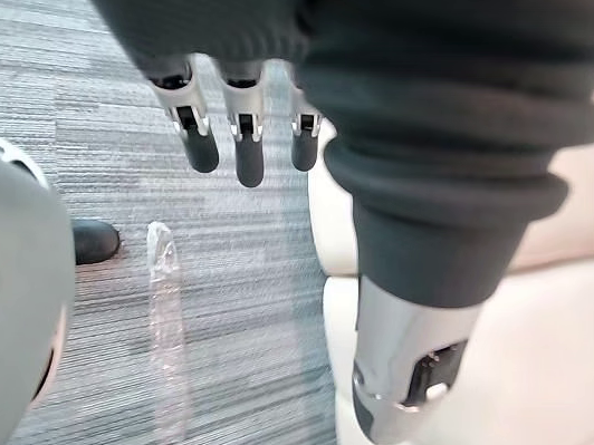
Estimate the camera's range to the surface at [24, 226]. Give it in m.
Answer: 0.137
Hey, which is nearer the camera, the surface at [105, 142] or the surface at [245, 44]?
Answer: surface at [245, 44]
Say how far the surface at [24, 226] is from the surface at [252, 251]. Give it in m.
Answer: 0.463
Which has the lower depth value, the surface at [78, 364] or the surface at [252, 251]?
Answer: surface at [78, 364]
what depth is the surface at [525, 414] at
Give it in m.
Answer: 0.299
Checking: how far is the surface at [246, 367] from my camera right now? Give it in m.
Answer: 0.564
